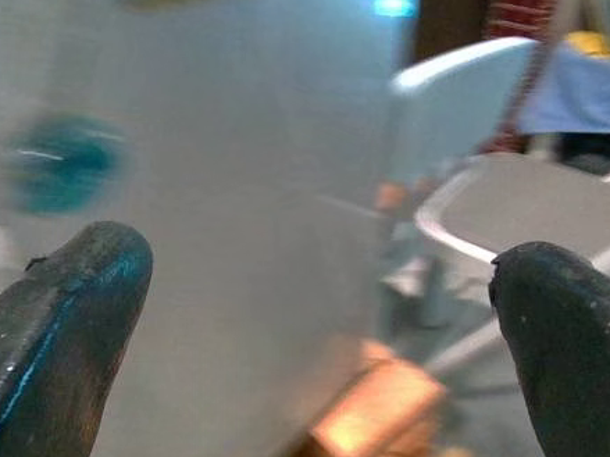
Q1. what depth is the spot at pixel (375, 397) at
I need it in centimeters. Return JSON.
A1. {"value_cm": 82.2}

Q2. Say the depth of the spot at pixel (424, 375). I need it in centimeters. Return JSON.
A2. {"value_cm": 86.2}

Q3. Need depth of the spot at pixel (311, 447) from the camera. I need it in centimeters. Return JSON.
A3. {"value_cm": 78.0}

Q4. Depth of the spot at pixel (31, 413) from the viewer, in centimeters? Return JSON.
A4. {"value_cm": 5.9}

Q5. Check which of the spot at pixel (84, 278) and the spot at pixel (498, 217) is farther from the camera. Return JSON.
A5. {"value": "spot at pixel (498, 217)"}

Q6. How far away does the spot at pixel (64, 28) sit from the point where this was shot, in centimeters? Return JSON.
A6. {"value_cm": 32.7}

